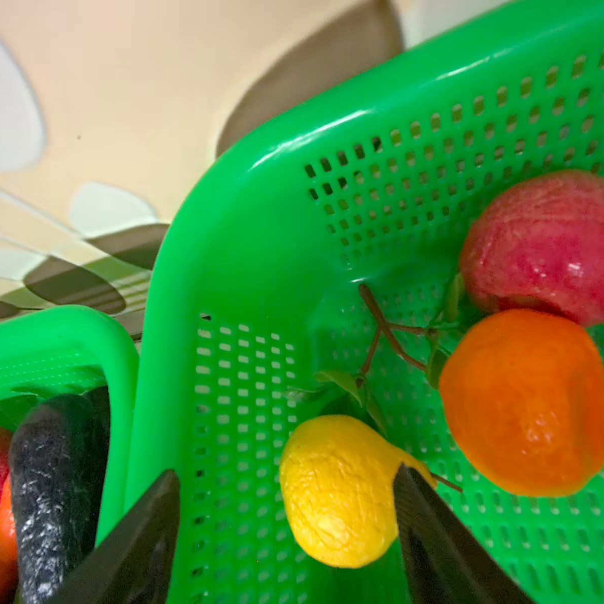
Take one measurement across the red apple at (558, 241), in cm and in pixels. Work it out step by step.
Physical span ≈ 5.1 cm
Opposite edges: (548, 311), (570, 170)
Apparent span = √((570 - 548)² + (311 - 170)²) = 143 px
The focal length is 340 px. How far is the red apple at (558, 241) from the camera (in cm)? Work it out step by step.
Distance from the camera = focal length × physical span / apparent span = 340 × 5.1 / 143 = 12.1 cm
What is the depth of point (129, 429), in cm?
12.5
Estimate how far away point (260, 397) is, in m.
0.161
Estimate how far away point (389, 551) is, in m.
0.157
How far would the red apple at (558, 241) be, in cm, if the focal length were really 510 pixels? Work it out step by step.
Distance from the camera = focal length × physical span / apparent span = 510 × 5.1 / 143 = 18.2 cm
